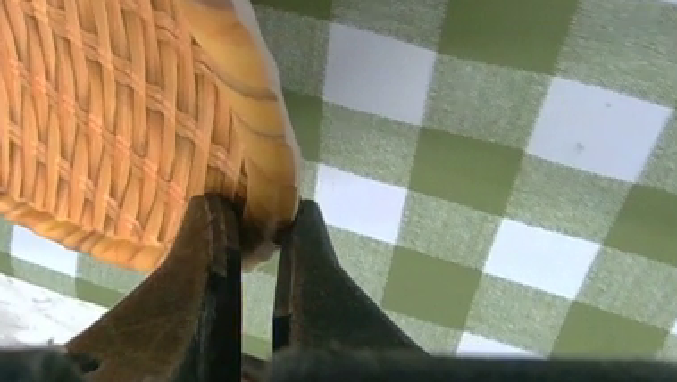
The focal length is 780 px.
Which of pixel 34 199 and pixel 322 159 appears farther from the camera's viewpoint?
pixel 322 159

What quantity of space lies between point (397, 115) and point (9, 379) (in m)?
0.161

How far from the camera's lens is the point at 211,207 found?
0.432 ft

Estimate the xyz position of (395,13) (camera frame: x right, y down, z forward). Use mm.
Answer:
(12, -39, 168)

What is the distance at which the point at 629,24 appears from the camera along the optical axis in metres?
0.153

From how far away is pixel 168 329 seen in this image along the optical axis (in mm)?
83

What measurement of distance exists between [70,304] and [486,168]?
0.209 metres

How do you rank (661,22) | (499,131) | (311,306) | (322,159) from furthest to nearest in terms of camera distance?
(322,159) → (499,131) → (661,22) → (311,306)

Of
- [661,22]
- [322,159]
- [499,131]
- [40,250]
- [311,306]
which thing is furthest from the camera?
[40,250]

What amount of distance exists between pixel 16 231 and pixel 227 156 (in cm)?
14.4

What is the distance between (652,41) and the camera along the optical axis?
154 millimetres

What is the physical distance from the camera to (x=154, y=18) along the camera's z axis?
13.0 cm

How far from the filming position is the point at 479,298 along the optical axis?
0.230 m

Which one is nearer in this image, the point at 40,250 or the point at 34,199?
the point at 34,199

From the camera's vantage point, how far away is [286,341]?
0.082m

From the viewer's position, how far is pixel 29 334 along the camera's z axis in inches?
14.55

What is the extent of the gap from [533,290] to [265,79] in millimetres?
132

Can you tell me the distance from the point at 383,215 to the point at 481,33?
69mm

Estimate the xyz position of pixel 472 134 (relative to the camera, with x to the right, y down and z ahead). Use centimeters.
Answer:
(3.2, -1.4, 18.6)

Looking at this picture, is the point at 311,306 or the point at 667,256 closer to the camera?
the point at 311,306

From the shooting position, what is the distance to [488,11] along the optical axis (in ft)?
0.525

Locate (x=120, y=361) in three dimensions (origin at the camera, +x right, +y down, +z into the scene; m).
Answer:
(-0.020, 0.016, 0.073)

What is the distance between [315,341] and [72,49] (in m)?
0.093
